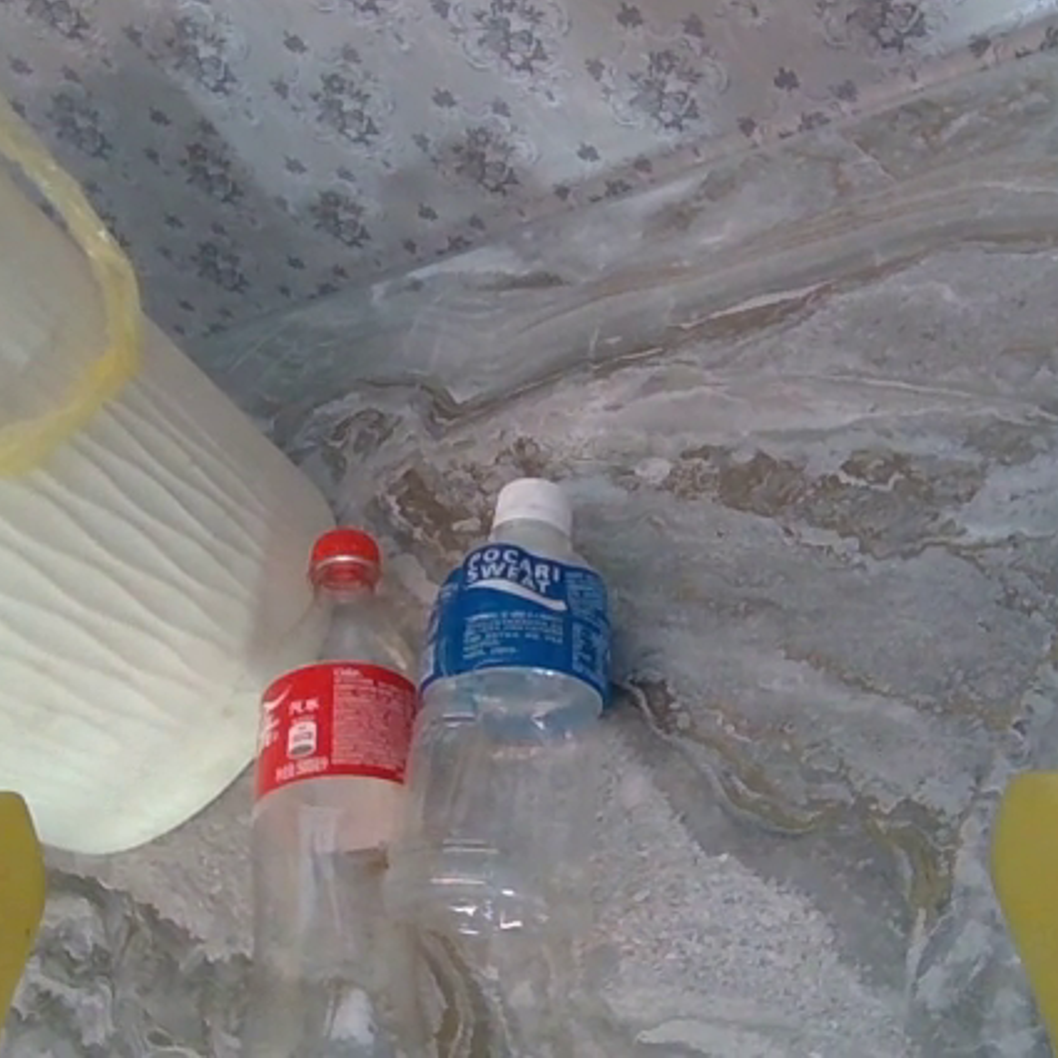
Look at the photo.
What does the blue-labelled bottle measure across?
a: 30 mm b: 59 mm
b
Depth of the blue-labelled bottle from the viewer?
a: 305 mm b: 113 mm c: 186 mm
a
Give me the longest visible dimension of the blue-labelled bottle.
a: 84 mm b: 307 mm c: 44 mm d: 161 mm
d
